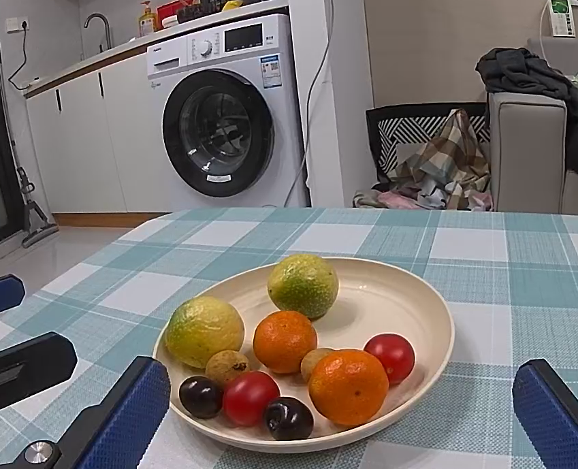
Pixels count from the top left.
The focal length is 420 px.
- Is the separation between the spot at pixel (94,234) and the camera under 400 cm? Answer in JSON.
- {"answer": true}
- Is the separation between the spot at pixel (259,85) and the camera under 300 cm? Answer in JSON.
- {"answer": true}
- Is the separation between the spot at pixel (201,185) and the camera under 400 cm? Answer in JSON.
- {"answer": true}
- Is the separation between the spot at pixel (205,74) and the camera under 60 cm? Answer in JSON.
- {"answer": false}
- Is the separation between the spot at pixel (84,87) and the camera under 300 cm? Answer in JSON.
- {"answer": true}
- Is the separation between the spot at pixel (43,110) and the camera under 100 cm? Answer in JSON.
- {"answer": false}
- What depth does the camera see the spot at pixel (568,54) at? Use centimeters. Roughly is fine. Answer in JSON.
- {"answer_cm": 122}
